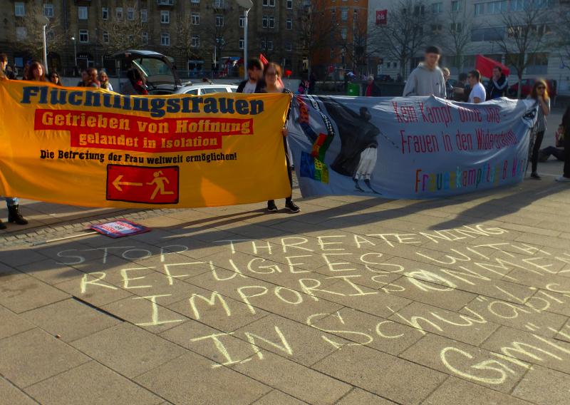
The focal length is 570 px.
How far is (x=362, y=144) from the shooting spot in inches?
305

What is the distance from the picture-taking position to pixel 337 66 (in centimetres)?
7138

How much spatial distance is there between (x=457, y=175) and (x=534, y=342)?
513 centimetres

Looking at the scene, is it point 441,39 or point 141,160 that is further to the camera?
point 441,39

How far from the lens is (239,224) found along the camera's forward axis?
681cm

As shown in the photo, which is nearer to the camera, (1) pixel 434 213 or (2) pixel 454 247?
(2) pixel 454 247

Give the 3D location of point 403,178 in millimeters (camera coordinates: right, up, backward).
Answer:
(1686, 339, -8078)

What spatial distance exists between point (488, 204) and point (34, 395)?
6699mm

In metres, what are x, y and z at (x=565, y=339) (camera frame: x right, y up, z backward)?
(1.90, -0.93, -3.85)

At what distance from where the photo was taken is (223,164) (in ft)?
22.4

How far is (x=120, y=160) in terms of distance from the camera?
645cm

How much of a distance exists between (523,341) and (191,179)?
13.5 ft

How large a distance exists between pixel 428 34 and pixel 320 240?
2100 inches

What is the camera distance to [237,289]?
4.72m

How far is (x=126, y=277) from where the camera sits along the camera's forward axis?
16.4 feet

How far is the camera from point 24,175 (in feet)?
20.5

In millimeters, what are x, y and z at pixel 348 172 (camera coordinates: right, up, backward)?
(863, 400, -7695)

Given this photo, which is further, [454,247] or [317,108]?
[317,108]

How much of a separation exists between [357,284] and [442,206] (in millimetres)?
3519

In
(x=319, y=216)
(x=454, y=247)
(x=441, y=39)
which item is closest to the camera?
(x=454, y=247)

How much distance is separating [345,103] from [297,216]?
170 cm

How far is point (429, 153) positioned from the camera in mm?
8266

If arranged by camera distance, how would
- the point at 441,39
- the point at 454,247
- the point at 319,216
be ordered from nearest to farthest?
the point at 454,247 → the point at 319,216 → the point at 441,39
